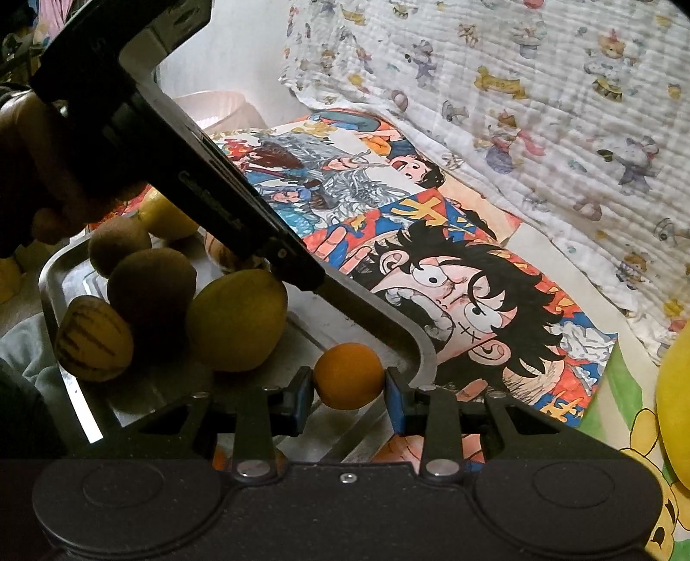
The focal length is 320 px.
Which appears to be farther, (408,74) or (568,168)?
(408,74)

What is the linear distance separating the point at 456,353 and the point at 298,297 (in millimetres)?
121

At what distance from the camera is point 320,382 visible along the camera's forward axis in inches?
5.27

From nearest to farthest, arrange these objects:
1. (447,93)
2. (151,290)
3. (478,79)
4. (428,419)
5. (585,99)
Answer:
(428,419)
(151,290)
(585,99)
(478,79)
(447,93)

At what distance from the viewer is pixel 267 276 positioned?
179 millimetres

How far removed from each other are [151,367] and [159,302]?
0.044m

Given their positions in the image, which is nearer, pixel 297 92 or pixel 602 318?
pixel 602 318

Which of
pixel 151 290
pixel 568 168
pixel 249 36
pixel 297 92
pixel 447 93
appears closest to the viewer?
pixel 151 290

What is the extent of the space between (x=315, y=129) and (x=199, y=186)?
1.300ft

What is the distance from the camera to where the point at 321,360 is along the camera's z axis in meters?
0.139

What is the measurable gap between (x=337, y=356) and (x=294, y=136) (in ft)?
1.275

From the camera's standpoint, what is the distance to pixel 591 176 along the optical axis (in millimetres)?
260

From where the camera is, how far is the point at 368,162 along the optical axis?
15.69 inches

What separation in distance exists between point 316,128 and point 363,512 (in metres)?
0.491

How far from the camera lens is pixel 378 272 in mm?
266

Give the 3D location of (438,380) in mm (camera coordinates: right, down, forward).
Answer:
(59, 55, 203)

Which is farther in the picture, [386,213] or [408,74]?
[408,74]

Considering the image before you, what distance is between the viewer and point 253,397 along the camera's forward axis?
0.087m

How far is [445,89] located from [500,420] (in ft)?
1.414

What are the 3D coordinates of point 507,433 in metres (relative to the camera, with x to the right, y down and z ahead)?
(0.038, 0.033, 0.066)

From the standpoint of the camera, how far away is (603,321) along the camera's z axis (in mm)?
258

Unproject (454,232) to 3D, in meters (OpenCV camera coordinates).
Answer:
(0.108, -0.067, 0.315)

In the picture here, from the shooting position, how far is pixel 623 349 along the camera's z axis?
237 millimetres
